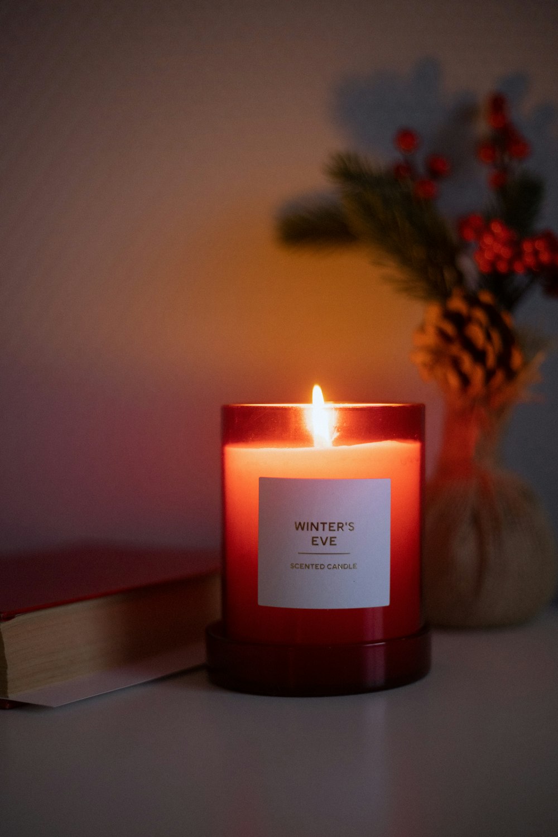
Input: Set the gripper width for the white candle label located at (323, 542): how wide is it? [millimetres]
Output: 48 millimetres
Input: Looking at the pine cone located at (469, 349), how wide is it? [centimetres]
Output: 5.3 centimetres
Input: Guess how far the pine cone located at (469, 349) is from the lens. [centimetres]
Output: 58.3 centimetres
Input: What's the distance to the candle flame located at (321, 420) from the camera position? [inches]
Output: 19.1 inches
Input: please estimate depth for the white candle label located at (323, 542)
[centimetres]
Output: 48.0 centimetres
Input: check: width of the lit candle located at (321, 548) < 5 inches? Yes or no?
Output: yes
